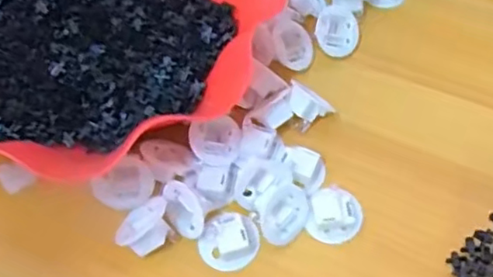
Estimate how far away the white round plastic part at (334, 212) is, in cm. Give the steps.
Opposite edges: (334, 186), (334, 245)
True size ≈ 3.2 cm
Apparent size = 245 - 186 = 59 px
Focal length ≈ 620 px
Distance = focal length · true size / apparent size = 620 · 3.2 / 59 = 33.6 cm
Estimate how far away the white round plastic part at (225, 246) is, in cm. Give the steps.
Opposite edges: (197, 242), (260, 242)
True size ≈ 3.4 cm
Apparent size = 260 - 197 = 63 px
Distance = focal length · true size / apparent size = 620 · 3.4 / 63 = 33.5 cm
